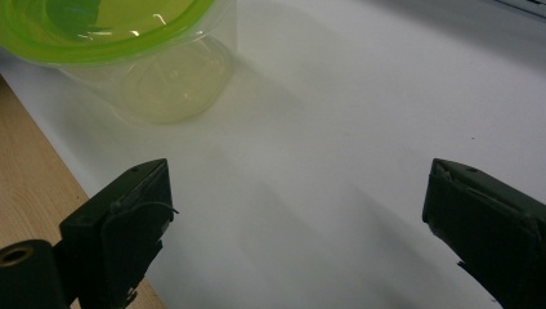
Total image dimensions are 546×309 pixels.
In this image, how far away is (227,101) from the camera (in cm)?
16.1

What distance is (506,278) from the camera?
0.064m

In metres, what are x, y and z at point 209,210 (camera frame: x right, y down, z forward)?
(-0.030, 0.027, 0.132)

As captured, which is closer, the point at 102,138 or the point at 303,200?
the point at 303,200

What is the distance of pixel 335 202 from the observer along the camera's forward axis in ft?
0.418

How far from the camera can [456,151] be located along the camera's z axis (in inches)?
5.20

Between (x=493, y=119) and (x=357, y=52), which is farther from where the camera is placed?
(x=357, y=52)

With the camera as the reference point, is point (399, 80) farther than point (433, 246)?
Yes

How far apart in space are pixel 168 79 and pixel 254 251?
118 millimetres

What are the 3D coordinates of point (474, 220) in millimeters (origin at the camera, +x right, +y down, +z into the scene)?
(52, 17, 71)

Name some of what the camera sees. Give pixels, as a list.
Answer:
- container [129,44]

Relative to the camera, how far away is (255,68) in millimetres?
170

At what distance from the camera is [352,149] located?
139 mm

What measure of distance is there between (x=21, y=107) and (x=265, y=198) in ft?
0.639

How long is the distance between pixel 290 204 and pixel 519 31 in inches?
6.52

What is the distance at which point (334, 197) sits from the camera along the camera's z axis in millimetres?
129

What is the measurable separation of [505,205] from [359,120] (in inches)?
3.43

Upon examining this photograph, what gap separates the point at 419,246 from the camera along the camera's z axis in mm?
116
